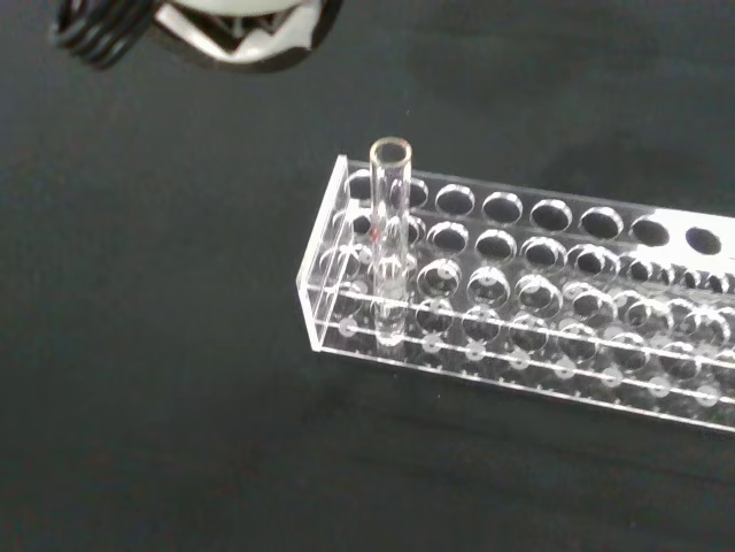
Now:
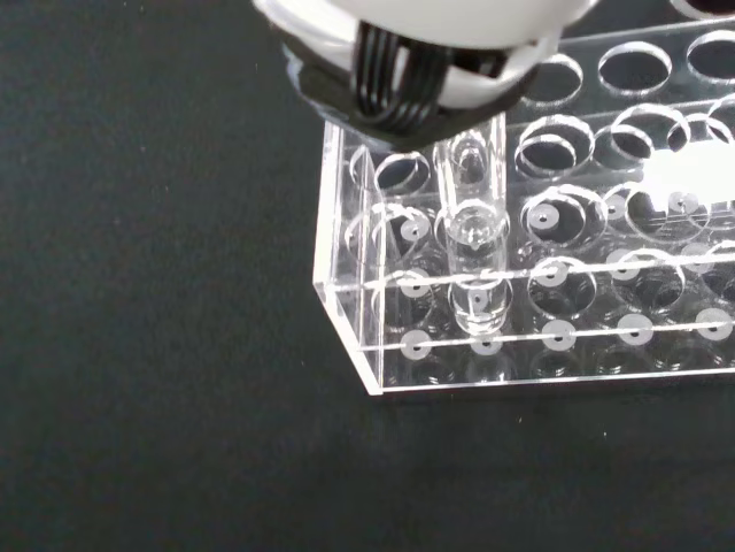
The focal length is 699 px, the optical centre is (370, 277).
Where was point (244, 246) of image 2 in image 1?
[260, 235]
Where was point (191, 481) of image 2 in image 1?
[193, 372]
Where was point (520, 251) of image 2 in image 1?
[414, 293]
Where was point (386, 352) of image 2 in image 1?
[329, 327]
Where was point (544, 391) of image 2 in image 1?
[418, 374]
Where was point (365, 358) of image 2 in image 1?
[315, 328]
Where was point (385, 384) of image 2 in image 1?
[323, 345]
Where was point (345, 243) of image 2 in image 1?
[319, 261]
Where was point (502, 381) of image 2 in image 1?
[395, 362]
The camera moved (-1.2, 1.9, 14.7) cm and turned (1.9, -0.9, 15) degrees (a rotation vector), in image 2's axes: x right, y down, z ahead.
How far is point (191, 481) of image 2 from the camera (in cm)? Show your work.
Same point in image 1: (193, 372)
Lens distortion: small
Without the rotation = (193, 372) rotated by (-1.9, 0.9, -15) degrees = (237, 436)
Parallax in x = 237 - 191 = 46 px
Pixels from centre = 237 - 370 = -133 px
Depth = (focal length × move right - pixels from centre × move ahead) / parallax = (699 × (-1.2) - (-133) × 14.7) / 46 = (-838.8 - (-1955.1)) / 46 = 1116.3 / 46 = 24.3 cm
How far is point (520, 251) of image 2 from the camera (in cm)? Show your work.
Same point in image 1: (414, 293)
Lens distortion: small
Without the rotation = (414, 293) rotated by (-1.9, 0.9, -15) degrees = (431, 303)
Parallax in x = 431 - 520 = -89 px
Pixels from centre = 431 - 370 = 61 px
Depth = (focal length × move right - pixels from centre × move ahead) / parallax = (699 × (-1.2) - 61 × 14.7) / (-89) = (-838.8 - 896.7) / (-89) = -1735.5 / (-89) = 19.5 cm
